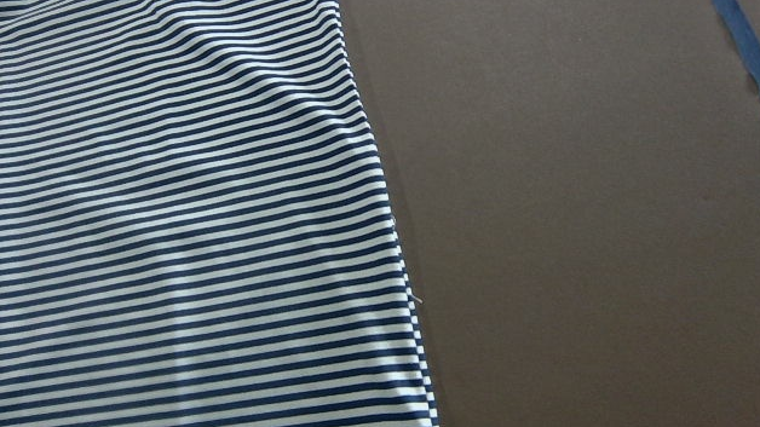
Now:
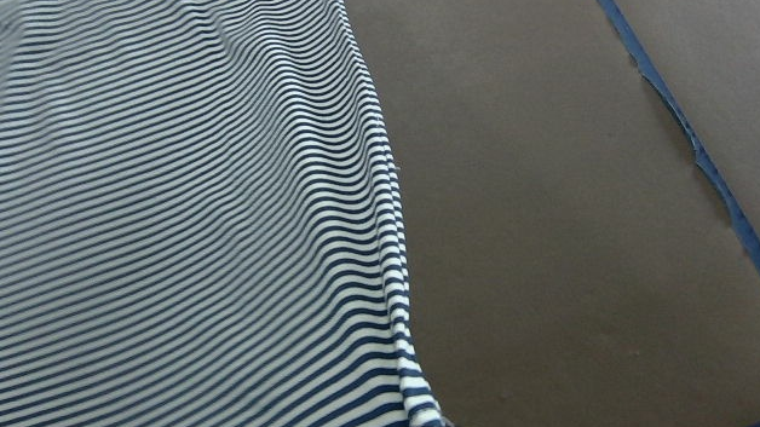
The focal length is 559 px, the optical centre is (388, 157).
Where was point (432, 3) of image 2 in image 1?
out of view
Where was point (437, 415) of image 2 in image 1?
out of view
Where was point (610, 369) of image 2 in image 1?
out of view
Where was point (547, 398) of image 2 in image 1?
out of view
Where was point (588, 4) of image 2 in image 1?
out of view
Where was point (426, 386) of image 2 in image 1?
out of view
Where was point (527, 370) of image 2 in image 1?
out of view
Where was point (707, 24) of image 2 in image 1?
out of view
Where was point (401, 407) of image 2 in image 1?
out of view
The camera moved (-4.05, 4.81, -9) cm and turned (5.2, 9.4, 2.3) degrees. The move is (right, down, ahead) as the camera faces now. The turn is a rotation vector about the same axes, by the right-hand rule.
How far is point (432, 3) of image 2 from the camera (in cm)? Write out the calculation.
Match in image 1: out of view, so can't triangulate
Estimated depth ≈ 39.5 cm
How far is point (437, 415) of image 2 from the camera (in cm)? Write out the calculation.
Match in image 1: out of view, so can't triangulate
Estimated depth ≈ 17.6 cm
